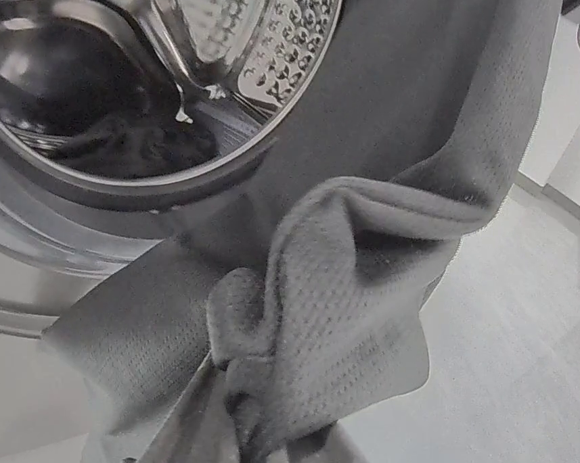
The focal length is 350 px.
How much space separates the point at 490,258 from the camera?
1134mm

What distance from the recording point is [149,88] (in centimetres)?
44.1

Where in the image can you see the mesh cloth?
(393, 183)

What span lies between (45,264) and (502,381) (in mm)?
793

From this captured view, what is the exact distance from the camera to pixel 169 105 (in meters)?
0.483

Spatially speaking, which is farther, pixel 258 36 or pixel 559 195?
pixel 559 195

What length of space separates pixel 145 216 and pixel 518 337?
3.011 ft

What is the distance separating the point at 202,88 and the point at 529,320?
101.4cm

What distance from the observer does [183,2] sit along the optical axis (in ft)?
1.259

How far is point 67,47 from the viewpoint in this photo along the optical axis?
32.9cm

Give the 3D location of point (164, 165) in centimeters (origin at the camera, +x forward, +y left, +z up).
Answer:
(32.4, 12.2, 6.3)

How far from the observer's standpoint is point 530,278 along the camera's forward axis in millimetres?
1111

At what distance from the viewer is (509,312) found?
0.896m

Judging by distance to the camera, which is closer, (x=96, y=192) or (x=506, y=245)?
(x=96, y=192)

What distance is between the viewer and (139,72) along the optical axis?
410mm

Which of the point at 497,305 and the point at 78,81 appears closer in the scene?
the point at 78,81

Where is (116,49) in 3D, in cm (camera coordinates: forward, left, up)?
(36.5, 21.6, 22.3)

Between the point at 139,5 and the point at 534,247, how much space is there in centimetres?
163.3
